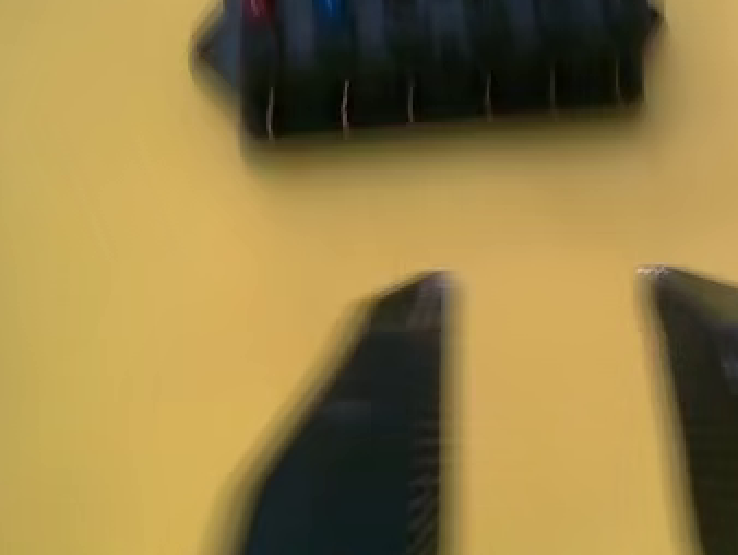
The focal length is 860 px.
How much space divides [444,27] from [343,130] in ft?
0.108

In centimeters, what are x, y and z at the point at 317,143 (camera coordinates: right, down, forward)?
(-1.1, -3.0, 19.6)

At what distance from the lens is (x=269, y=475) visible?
68mm

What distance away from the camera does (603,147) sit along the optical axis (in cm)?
19.4

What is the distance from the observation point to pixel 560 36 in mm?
178

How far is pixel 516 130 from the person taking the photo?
0.197 metres

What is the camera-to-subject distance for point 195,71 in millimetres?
202

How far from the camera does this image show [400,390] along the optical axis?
0.072 m

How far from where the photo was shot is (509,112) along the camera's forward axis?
19.3cm

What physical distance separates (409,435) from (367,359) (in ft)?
0.036

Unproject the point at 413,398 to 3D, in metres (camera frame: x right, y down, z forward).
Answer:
(0.004, 0.010, 0.071)

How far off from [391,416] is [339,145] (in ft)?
0.441

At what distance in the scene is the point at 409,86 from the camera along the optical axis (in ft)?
0.605

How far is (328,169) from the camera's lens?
196 millimetres

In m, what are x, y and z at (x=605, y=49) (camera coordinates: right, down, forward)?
(0.052, -0.050, 0.182)
